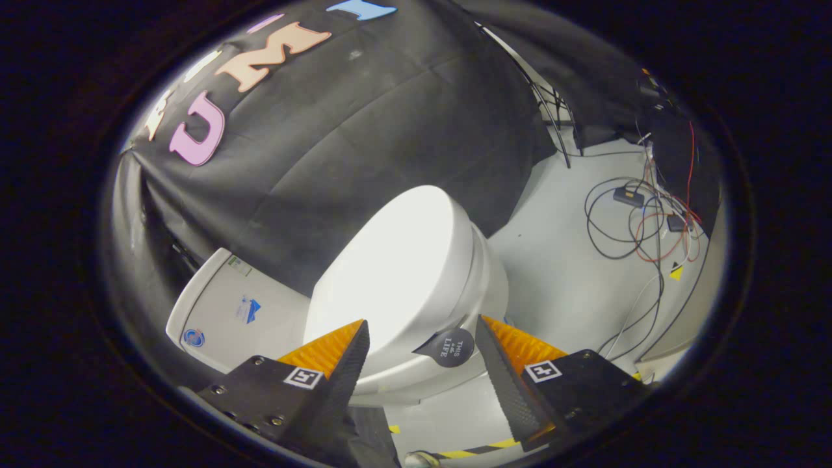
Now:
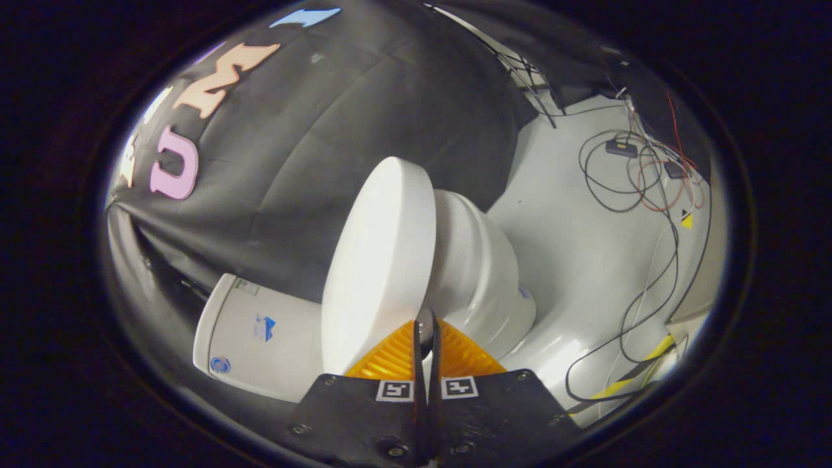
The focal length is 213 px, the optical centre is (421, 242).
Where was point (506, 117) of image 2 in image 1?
[525, 150]
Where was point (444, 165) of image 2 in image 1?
[456, 188]
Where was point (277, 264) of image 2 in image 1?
[271, 251]
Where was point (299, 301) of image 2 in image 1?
[289, 291]
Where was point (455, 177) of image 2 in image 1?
[463, 200]
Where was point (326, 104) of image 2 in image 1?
[360, 106]
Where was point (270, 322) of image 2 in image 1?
[255, 306]
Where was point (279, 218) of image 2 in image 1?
[286, 207]
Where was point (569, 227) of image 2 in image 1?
[561, 265]
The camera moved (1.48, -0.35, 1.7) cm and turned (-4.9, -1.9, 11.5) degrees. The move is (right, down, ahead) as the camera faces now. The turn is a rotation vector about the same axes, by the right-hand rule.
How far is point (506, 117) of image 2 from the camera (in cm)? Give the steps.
In image 1: (525, 150)
Lens distortion: too large to triangulate
Depth ≈ 61.3 cm
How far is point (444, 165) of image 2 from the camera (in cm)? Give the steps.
In image 1: (456, 188)
Lens distortion: too large to triangulate
Depth ≈ 62.9 cm
